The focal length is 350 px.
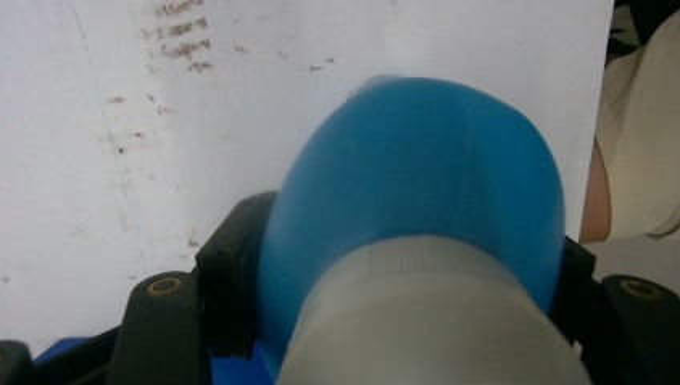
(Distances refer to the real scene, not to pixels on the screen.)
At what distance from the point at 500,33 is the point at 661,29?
247mm

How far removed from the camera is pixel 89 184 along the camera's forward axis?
226 millimetres

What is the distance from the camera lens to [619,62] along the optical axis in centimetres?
31.0

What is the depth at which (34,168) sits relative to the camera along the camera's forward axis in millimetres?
225

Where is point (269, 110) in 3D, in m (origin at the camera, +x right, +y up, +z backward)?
(-0.041, 0.048, -0.204)

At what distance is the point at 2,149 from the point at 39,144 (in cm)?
2.6

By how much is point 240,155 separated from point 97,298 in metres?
0.16

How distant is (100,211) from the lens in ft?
0.76

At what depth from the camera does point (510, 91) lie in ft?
0.63

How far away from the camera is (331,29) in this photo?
18.9 cm

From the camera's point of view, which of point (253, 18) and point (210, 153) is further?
point (210, 153)

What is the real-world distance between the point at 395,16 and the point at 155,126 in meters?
0.15

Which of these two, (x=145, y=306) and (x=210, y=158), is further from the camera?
(x=210, y=158)

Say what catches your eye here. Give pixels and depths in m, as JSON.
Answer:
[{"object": "bottle", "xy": [416, 186], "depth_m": 0.071}]

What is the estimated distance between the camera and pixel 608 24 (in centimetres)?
18.0

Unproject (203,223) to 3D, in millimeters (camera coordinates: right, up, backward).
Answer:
(-89, -20, -228)

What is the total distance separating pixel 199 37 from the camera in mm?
195

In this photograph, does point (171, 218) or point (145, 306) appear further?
point (171, 218)
